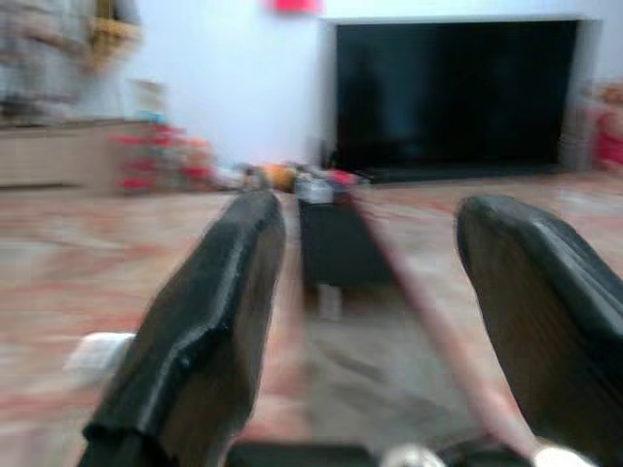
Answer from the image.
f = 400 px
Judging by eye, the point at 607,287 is 6 centimeters from the camera.
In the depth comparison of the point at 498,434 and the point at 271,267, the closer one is the point at 271,267.
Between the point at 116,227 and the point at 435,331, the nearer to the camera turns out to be the point at 435,331.
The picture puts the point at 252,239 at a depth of 7 centimeters.
